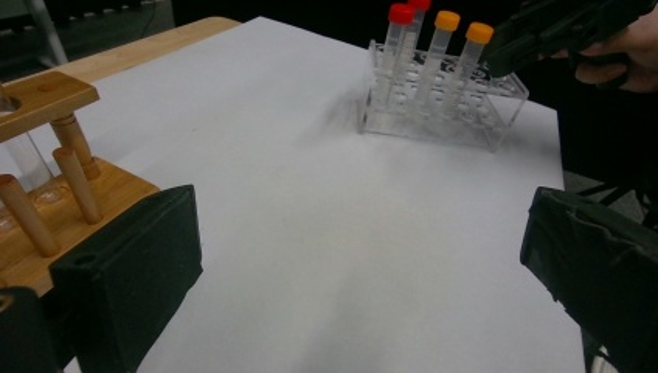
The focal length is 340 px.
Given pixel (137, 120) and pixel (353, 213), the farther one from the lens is pixel (137, 120).
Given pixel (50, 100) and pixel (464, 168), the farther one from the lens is pixel (464, 168).
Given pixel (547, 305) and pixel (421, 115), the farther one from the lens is pixel (421, 115).
